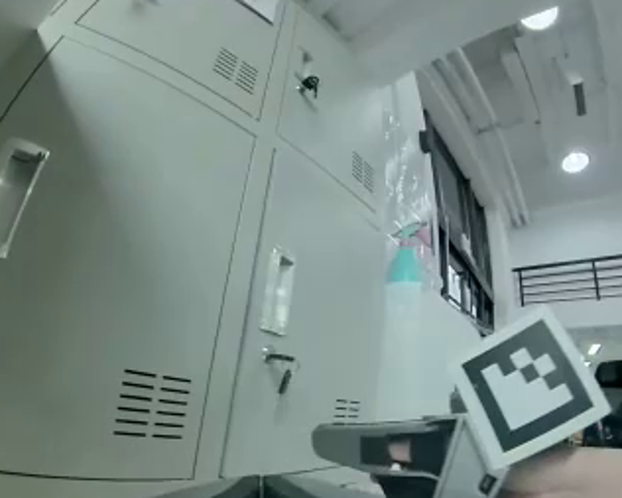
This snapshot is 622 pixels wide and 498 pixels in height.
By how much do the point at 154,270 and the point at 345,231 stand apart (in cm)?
32.5

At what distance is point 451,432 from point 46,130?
39.5 cm

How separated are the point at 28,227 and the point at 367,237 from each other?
49.7 cm

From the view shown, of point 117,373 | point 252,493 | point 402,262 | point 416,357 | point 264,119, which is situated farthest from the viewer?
point 402,262

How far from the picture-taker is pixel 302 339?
1.202 ft

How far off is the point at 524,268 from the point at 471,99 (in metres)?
3.603

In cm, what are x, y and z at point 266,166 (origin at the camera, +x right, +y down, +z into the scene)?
(-5.7, -11.3, 41.1)

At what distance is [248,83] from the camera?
1.431ft

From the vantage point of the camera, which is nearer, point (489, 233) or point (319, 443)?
point (319, 443)

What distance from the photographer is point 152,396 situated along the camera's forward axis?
0.717 ft

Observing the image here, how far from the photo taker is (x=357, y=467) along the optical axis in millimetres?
165

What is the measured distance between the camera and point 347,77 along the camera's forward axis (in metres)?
0.707

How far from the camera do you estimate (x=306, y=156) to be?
0.484m

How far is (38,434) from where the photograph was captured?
0.139 metres

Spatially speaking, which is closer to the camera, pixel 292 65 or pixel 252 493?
pixel 252 493

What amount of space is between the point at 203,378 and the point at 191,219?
0.168m

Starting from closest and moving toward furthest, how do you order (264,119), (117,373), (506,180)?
(117,373) → (264,119) → (506,180)

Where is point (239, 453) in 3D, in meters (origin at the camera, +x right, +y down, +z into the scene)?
(-0.071, 0.215, 0.258)

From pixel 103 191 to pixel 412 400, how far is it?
532 millimetres

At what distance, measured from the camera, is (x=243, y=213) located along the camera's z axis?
35.7 cm

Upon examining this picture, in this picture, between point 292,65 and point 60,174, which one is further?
point 292,65

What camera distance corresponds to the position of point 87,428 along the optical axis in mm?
169

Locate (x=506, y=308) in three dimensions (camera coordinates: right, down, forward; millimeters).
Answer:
(3707, 914, 5230)
